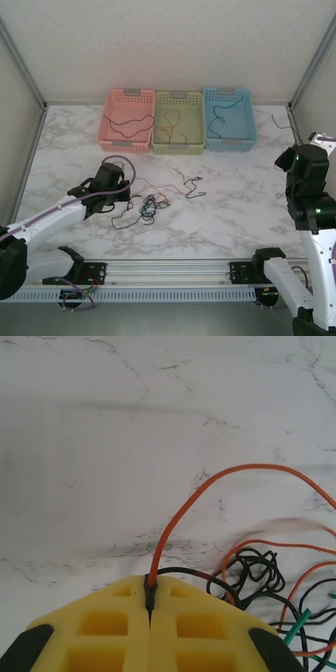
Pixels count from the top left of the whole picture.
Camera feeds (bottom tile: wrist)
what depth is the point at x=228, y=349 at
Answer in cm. 19.6 cm
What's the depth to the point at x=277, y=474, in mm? 201 mm
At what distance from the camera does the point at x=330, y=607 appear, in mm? 206 mm
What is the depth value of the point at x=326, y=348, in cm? 22.3 cm
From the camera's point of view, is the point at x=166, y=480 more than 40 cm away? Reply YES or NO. NO
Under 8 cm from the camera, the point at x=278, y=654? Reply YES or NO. YES
